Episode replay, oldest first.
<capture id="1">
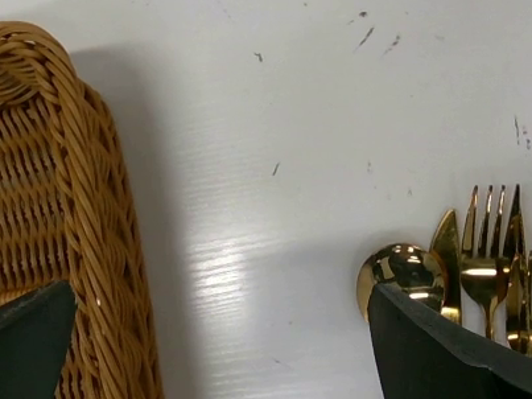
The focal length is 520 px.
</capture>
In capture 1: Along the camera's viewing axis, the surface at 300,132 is 26.8 cm out.
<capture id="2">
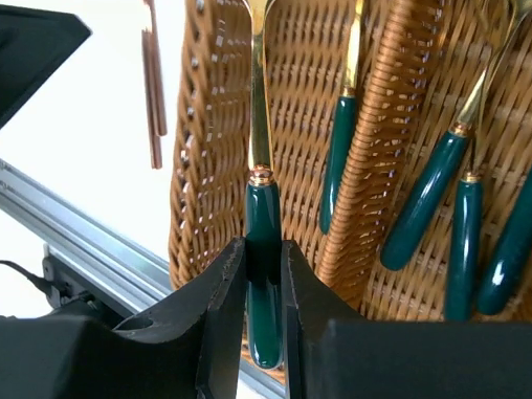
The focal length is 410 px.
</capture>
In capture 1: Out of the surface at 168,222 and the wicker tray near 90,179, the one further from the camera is the surface at 168,222.
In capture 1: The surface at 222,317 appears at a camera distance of 26.6 cm.
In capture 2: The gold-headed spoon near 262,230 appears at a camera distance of 13.3 cm.
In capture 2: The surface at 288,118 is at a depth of 24.3 cm.
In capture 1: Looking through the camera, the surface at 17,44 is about 23.1 cm away.
